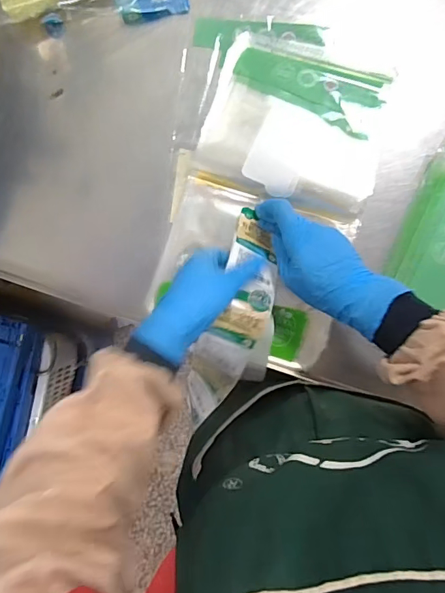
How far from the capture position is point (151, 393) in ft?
1.248

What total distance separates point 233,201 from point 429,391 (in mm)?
298

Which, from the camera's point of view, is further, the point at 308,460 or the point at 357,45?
the point at 357,45

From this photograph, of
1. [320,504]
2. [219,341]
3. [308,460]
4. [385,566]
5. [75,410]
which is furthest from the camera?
[219,341]

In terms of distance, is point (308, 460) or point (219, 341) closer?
point (308, 460)

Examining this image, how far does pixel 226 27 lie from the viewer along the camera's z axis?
54.9 centimetres

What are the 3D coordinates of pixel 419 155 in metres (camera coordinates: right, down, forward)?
(0.232, -0.168, 0.537)

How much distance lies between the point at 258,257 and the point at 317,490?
0.265m

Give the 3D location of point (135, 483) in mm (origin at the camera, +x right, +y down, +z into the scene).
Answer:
(-73, 154, 373)

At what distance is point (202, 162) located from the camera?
538mm

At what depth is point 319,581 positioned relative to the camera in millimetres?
252

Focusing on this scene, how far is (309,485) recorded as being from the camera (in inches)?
12.07

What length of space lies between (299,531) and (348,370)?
0.293 m

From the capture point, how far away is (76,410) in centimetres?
36.3

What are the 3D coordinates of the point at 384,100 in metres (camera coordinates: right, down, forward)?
(0.189, -0.232, 0.527)

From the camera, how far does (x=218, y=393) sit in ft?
1.898

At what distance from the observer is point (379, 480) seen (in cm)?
29.8

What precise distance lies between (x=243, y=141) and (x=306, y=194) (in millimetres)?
100

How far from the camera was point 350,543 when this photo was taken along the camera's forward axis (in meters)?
0.265

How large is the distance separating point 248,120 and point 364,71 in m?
0.152

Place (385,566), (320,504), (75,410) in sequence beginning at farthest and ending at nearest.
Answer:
(75,410), (320,504), (385,566)

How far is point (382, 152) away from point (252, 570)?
0.458 metres

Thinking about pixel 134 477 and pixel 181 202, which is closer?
pixel 134 477
